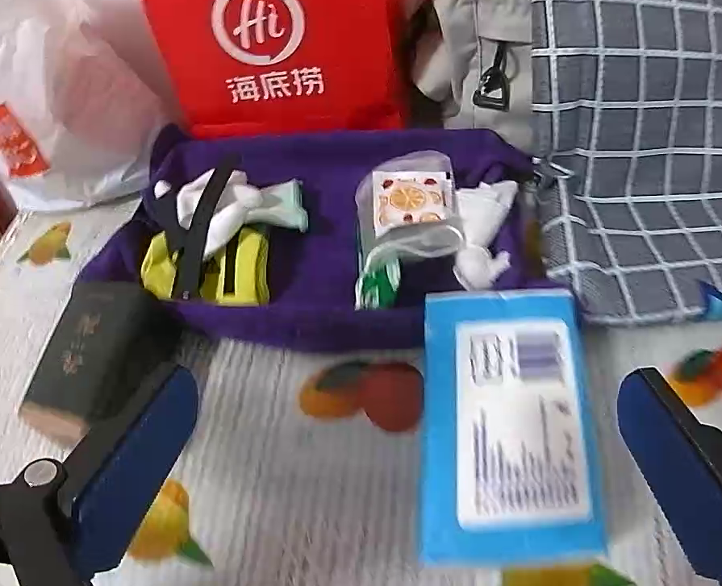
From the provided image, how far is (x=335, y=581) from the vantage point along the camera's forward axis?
0.254 metres

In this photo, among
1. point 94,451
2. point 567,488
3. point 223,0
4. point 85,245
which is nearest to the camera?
point 94,451

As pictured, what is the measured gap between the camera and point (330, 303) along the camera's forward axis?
37.2 centimetres

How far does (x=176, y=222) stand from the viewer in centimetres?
39.1

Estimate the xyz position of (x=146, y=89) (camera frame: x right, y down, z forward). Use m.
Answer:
(-0.236, -0.210, 0.466)

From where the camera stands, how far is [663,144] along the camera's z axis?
0.349 meters

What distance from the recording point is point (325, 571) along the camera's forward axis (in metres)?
0.258

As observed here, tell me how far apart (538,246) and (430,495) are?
23.4 centimetres

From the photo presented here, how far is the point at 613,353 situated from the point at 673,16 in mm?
273

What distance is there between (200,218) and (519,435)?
28.5cm

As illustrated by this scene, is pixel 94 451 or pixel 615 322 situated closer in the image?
pixel 94 451

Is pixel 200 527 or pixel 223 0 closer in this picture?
pixel 200 527

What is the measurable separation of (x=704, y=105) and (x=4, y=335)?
0.692 m

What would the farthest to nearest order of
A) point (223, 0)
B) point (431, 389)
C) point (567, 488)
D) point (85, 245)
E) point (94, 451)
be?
1. point (85, 245)
2. point (223, 0)
3. point (431, 389)
4. point (567, 488)
5. point (94, 451)

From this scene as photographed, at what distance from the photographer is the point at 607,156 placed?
35.8 centimetres

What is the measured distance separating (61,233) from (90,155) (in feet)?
0.352

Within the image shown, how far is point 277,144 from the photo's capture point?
46.7 cm

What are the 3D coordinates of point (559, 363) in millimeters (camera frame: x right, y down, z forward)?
(106, 40, 253)

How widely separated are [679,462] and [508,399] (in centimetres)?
17.1

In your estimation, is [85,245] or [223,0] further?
[85,245]

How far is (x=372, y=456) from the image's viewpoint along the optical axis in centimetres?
30.2

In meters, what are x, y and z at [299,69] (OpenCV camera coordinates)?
(-0.058, -0.198, 0.412)

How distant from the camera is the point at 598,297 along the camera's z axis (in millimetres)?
308
